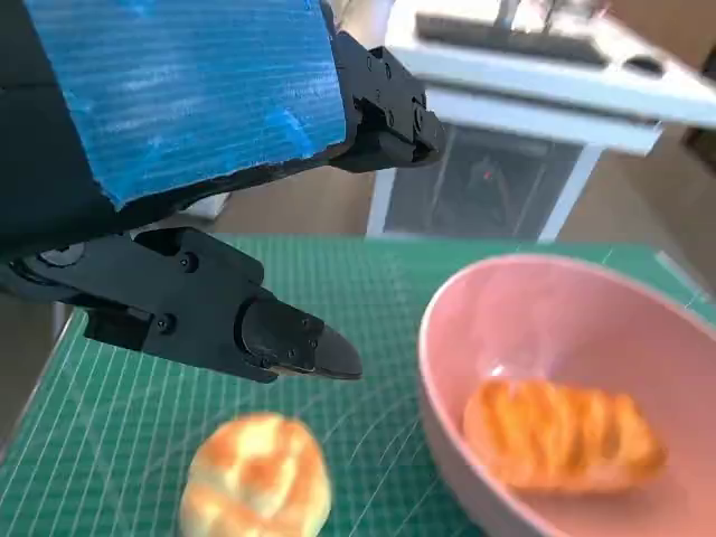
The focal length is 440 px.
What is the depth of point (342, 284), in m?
0.382
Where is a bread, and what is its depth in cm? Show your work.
Position in the image: (561, 435)
Edges: (561, 495), (567, 385)
Size in pixels = √((567 − 561)² + (495 − 385)²) = 110 px
Actual size ≈ 6.0 cm
Depth = focal length × actual size ÷ size in pixels = 440 × 6.0 ÷ 110 = 24.0 cm
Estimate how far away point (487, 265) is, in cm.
27.6
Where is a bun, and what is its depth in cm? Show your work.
Position in the image: (254, 488)
Edges: (188, 474), (328, 474)
Size in pixels = 328 − 188 = 140 px
Actual size ≈ 6.9 cm
Depth = focal length × actual size ÷ size in pixels = 440 × 6.9 ÷ 140 = 21.7 cm
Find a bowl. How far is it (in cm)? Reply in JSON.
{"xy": [492, 326], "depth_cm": 29.9}
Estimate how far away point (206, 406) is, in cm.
27.9
